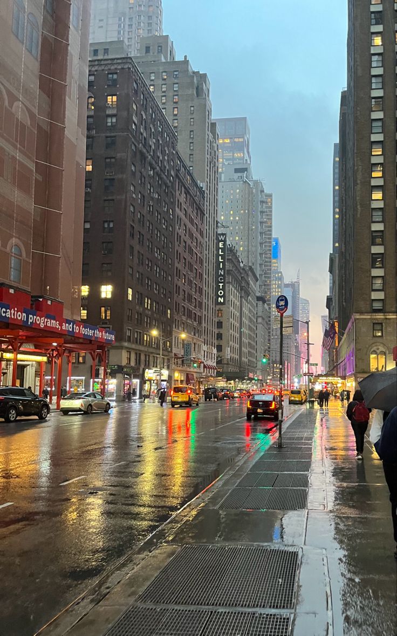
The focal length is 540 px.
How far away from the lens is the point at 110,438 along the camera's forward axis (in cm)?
1969

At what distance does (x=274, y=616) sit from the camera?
448cm

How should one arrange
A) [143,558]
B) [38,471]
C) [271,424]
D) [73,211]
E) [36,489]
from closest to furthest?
[143,558] → [36,489] → [38,471] → [271,424] → [73,211]

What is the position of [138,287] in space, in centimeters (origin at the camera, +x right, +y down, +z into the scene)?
(-855, -430, 7675)

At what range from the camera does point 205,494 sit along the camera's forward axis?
375 inches

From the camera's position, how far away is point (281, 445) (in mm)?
16797

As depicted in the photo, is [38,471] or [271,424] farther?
[271,424]

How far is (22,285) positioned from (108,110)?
139 ft

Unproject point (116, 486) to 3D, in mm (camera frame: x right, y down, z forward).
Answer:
(-1577, 3258, 10414)

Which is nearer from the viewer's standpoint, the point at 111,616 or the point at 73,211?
the point at 111,616

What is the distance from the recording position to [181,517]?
793cm

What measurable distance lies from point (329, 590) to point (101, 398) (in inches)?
1398

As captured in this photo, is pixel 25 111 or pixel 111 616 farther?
pixel 25 111

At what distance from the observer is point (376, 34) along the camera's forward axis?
7550 cm

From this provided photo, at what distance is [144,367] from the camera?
3093 inches

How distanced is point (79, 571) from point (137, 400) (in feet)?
212

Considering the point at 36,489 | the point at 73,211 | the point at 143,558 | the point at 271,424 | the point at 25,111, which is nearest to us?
the point at 143,558

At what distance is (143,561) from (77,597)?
981mm

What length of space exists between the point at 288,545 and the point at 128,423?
70.5 feet

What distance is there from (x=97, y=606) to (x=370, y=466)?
956 cm

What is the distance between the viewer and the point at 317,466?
12.9 m

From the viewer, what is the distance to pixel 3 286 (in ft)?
127

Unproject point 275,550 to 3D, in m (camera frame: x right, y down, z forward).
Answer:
(0.89, 2.69, 6.24)
